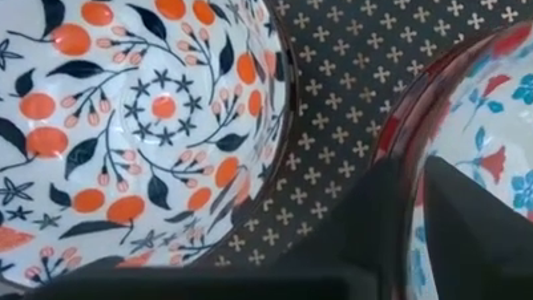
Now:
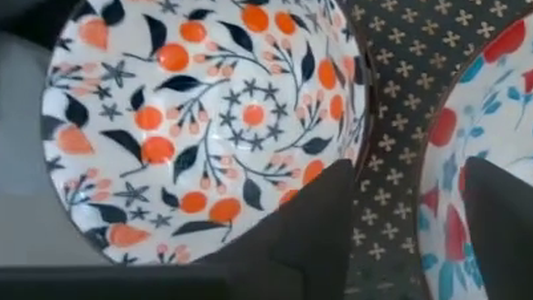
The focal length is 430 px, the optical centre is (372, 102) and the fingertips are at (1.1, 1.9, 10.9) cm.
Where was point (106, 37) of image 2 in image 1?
out of view
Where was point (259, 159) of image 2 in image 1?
[168, 155]
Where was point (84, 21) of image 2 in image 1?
out of view
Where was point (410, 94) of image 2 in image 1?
[331, 94]
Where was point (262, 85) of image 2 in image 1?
[175, 76]
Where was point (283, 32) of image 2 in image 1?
[201, 22]
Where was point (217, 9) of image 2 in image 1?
out of view
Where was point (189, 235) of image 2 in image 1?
[81, 237]
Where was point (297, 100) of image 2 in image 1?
[212, 94]
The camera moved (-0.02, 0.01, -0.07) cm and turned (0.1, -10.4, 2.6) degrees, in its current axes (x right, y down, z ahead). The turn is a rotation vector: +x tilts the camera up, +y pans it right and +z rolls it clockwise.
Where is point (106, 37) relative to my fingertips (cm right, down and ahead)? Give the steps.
Match in image 1: out of view, so can't triangulate
Depth ~ 16.3 cm
Right of the camera = (x - centre x) * depth / focal length = (106 - 372) * 16.3 / 430 = -10.1 cm
Down from the camera = (y - centre y) * depth / focal length = (37 - 102) * 16.3 / 430 = -2.5 cm
From the fingertips = (right, down, depth) - fingertips = (-10.1, -2.5, 16.3) - (1.1, 1.9, 10.9) = (-11.2, -4.4, 5.4) cm
Is that point where the fingertips would close? no
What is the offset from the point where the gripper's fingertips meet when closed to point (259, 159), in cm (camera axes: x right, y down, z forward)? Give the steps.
Match in image 1: (168, 155)
Lens distortion: small
Without the rotation = (168, 155) rotated by (-0.1, 10.4, -2.6) degrees = (259, 159)
Shift in x = 259 - 259 = 0 px, too small to triangulate
Depth ~ 18.7 cm
Right of the camera = (x - centre x) * depth / focal length = (259 - 372) * 18.7 / 430 = -4.9 cm
Down from the camera = (y - centre y) * depth / focal length = (159 - 102) * 18.7 / 430 = 2.5 cm
From the fingertips = (right, down, depth) - fingertips = (-4.9, 2.5, 18.7) - (1.1, 1.9, 10.9) = (-6.0, 0.6, 7.8) cm
Is that point where the fingertips would close? no
